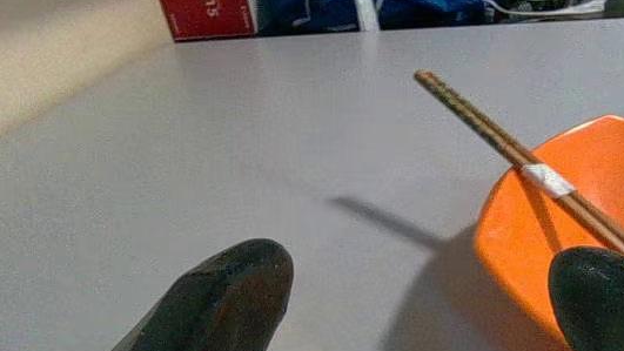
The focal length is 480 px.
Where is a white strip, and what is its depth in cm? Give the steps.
Location: (538, 174)
Edges: (528, 165), (566, 194)
Apparent size = √((566 − 528)² + (194 − 165)²) = 48 px
True size ≈ 2.3 cm
Distance from the camera = focal length × true size / apparent size = 480 × 2.3 / 48 = 23.0 cm
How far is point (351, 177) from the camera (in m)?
0.36
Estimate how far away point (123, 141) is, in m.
0.46
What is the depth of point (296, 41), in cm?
71.7
